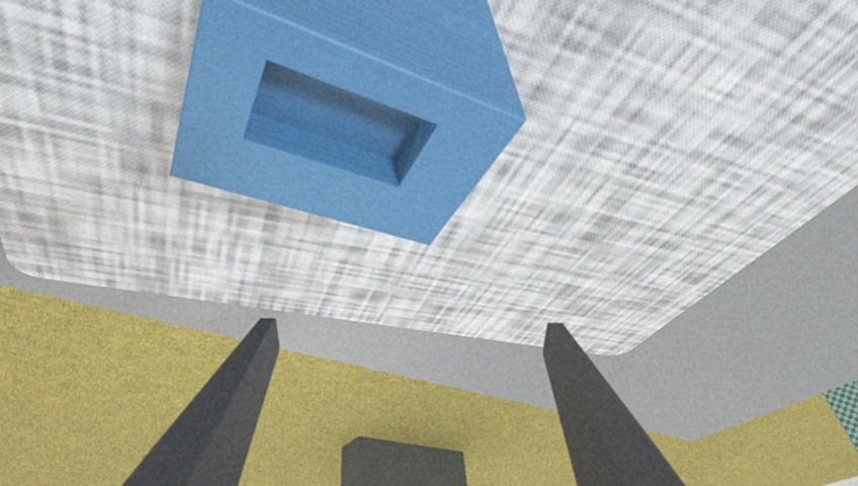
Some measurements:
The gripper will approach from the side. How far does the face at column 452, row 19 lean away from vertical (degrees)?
0
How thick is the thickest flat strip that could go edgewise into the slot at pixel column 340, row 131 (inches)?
0.9
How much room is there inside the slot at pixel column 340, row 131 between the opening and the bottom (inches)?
0.4
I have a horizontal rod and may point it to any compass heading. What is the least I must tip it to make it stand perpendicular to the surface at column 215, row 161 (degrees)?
90
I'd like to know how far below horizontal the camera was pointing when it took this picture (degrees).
40
